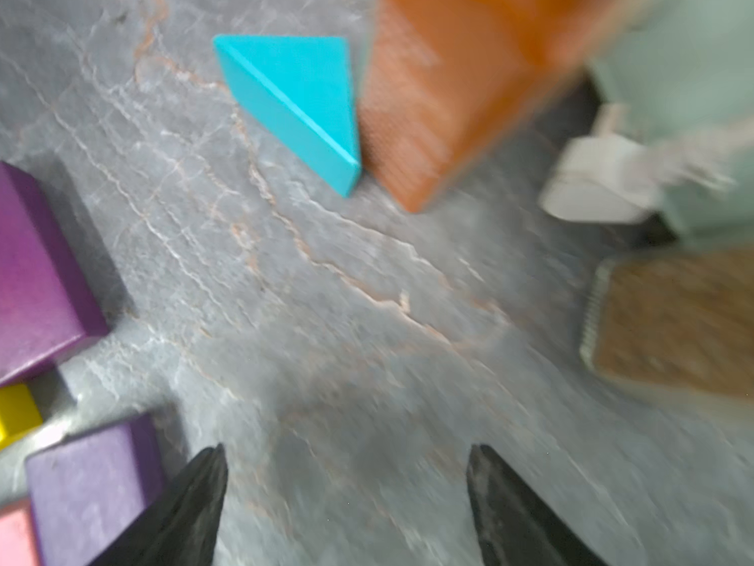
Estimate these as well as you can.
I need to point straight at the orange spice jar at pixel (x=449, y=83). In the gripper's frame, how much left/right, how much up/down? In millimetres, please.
Shift 21 mm right and 89 mm up.
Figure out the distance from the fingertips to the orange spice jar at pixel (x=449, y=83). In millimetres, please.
approx 92 mm
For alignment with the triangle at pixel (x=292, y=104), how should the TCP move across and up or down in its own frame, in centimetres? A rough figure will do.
The gripper should go 2 cm left and 8 cm up.
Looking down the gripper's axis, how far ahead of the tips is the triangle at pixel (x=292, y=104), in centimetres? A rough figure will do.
Something like 5 cm.
